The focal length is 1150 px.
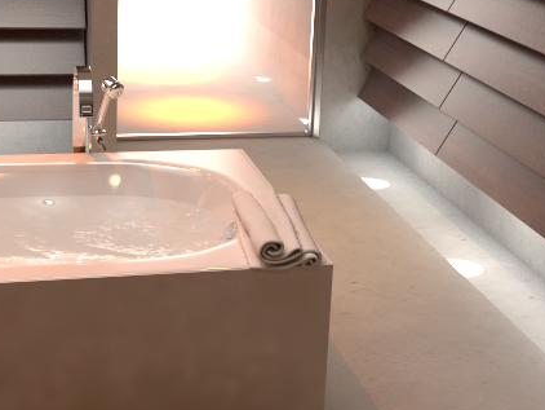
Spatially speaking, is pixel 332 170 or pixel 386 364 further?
pixel 332 170

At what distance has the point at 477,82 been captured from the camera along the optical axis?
4.23 meters

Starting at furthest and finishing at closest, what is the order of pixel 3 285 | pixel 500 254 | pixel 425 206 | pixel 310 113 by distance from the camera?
pixel 310 113 → pixel 425 206 → pixel 500 254 → pixel 3 285

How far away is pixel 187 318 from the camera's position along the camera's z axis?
2472 mm

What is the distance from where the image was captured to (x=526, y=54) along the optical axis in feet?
12.6

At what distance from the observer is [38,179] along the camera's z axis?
311 cm

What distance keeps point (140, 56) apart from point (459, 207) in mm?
1557

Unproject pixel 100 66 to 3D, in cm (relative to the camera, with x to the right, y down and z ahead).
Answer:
(-68, -54, 451)

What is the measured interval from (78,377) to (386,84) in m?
2.97

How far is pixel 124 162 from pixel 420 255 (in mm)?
1267

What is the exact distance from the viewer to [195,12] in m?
5.07

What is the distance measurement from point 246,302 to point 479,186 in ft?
5.89

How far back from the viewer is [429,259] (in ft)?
13.0

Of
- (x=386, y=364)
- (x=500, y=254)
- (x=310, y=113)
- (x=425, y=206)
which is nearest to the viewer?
(x=386, y=364)

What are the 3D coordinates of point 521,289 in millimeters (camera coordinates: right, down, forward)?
(851, 286, 3918)

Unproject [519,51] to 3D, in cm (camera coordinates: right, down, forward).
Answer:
(85, -53, 388)

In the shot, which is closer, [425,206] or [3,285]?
[3,285]

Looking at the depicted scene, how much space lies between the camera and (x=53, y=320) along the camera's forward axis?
2.40m

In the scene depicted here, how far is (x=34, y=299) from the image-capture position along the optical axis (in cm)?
237

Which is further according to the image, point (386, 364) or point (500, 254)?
point (500, 254)

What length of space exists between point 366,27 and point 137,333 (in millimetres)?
3094

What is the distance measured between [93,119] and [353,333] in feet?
5.54

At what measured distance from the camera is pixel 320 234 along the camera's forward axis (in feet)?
13.6
